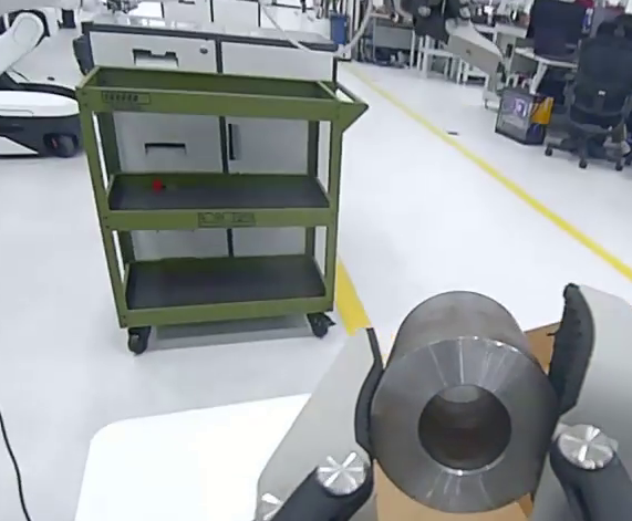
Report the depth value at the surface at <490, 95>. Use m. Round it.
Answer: 5.4 metres.
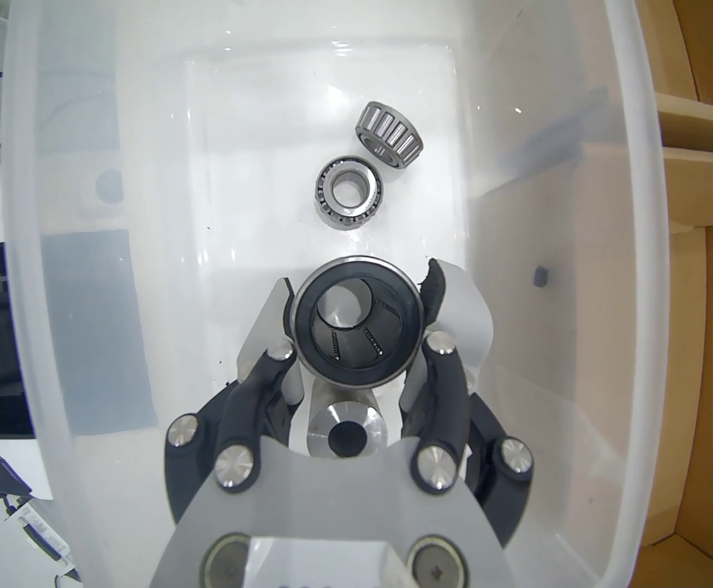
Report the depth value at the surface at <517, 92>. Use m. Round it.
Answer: 0.1 metres.
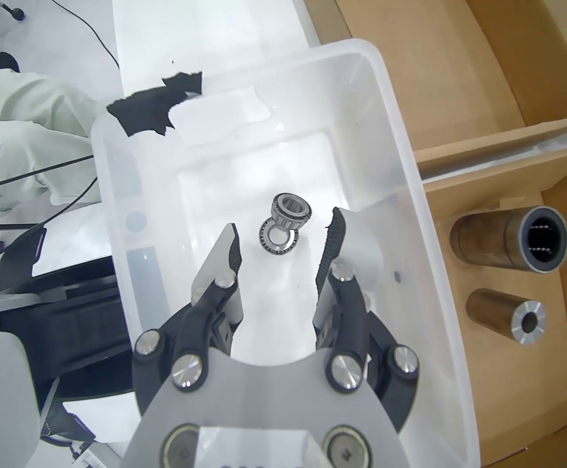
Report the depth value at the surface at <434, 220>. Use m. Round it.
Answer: 0.2 metres.
